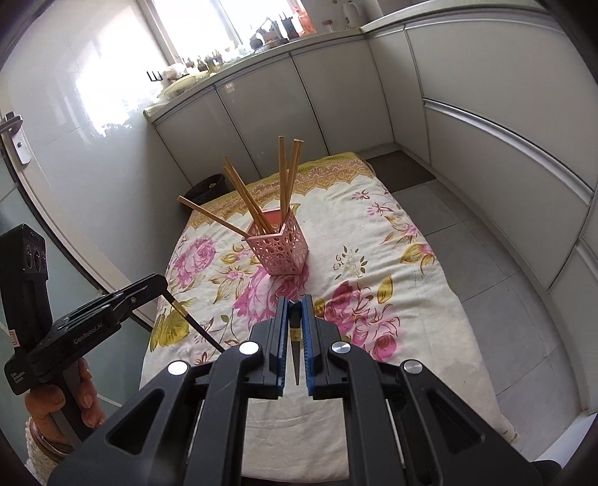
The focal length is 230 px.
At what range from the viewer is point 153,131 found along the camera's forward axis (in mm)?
955

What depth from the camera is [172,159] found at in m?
1.102

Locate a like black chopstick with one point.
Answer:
(294, 344)

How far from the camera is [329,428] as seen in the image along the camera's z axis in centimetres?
21.0

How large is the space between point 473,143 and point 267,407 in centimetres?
84.4

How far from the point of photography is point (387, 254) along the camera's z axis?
369 millimetres

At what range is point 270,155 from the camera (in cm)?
117.5

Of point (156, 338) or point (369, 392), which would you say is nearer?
point (369, 392)

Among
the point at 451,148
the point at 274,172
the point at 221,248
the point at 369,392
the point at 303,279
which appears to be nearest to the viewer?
the point at 369,392

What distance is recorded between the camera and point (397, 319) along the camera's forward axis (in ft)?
0.932

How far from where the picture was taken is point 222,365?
0.210 feet

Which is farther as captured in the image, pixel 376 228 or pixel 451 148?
pixel 451 148

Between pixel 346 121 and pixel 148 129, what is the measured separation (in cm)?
105.5

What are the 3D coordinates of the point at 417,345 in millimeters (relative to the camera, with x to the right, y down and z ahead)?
(156, 124, 245)

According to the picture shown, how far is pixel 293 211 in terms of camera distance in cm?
56.0

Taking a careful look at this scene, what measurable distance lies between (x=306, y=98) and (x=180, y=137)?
27.34 inches

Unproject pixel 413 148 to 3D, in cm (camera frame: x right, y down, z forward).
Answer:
(59.2, -49.1, 96.6)

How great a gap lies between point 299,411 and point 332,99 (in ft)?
4.044
